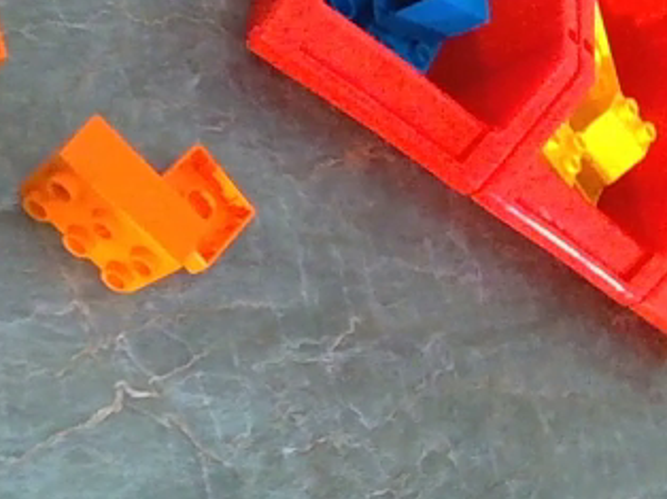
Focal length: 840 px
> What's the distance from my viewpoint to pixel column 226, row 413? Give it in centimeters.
It's roughly 27.6 cm from the lens.
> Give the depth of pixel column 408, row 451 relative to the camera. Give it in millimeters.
It's about 329 mm away.
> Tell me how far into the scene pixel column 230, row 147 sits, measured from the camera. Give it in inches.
I'd say 12.2 in.
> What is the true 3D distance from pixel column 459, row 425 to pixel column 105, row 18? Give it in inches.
Roughly 8.4 in in a straight line.
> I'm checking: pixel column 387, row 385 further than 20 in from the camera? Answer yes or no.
no
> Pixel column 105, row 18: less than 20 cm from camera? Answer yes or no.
no
